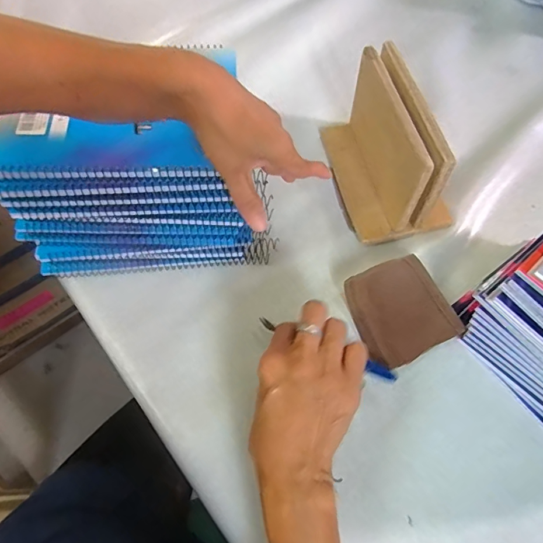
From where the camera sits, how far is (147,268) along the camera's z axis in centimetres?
41.8

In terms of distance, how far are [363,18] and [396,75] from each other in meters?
0.26

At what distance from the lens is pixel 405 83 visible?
1.269 feet

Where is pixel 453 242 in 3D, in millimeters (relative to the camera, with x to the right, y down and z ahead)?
(191, -31, 439)

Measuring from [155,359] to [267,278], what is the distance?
5.20 inches

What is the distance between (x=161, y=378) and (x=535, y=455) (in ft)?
1.08

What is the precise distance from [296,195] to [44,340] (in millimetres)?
1075

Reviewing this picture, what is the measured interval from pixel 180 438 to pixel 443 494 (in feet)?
0.73

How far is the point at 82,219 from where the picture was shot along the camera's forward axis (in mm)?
365

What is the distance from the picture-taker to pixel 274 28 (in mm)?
585

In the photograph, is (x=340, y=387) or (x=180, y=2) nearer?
(x=340, y=387)

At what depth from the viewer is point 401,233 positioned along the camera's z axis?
1.417 feet

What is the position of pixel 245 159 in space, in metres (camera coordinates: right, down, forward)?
(-0.019, -0.081, 0.303)

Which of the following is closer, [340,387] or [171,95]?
[171,95]

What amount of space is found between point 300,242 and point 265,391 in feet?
0.64

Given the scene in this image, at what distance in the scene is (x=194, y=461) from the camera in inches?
13.75

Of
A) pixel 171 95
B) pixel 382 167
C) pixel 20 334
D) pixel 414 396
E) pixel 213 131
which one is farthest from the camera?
pixel 20 334

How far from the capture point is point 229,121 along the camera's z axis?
0.902 ft

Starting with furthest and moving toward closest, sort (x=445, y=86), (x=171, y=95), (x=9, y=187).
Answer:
(x=445, y=86), (x=9, y=187), (x=171, y=95)

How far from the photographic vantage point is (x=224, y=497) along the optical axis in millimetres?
339

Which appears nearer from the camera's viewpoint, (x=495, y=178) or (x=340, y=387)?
(x=340, y=387)

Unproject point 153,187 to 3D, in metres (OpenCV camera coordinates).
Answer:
(-0.096, -0.069, 0.343)

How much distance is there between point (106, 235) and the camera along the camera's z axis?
38.2 centimetres
